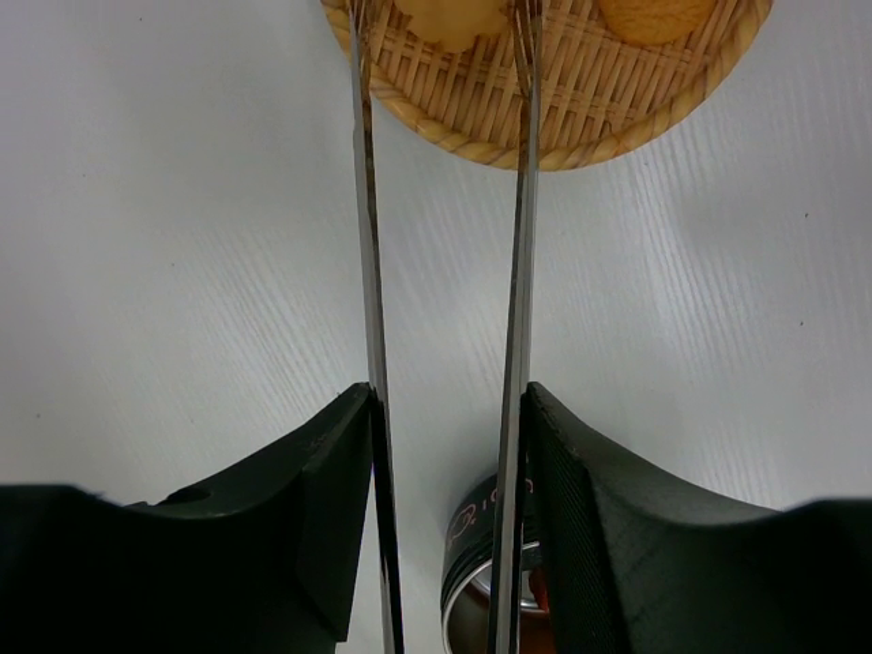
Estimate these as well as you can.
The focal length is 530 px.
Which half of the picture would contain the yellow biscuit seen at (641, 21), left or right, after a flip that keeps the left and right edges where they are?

right

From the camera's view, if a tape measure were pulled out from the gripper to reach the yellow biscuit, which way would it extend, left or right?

right

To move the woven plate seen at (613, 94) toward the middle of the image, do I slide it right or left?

left

